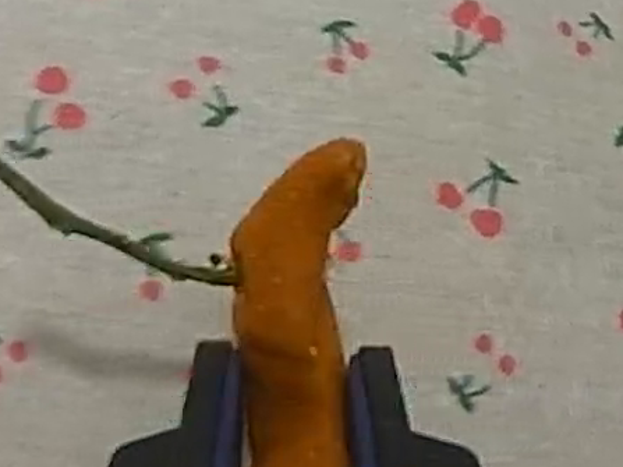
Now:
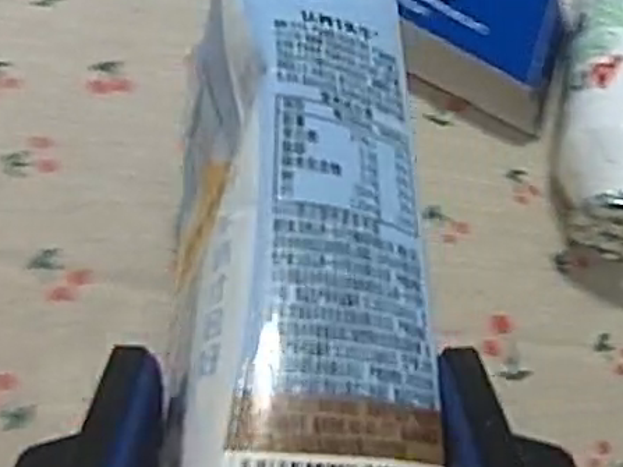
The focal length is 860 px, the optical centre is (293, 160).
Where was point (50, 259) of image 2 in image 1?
out of view
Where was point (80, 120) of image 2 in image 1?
out of view
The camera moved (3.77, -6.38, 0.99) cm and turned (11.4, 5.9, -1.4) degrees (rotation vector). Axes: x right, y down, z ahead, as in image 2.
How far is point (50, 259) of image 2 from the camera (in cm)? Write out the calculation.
Match in image 1: out of view, so can't triangulate
Depth ≈ 19.0 cm
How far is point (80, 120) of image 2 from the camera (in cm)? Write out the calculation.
Match in image 1: out of view, so can't triangulate
Depth ≈ 21.3 cm
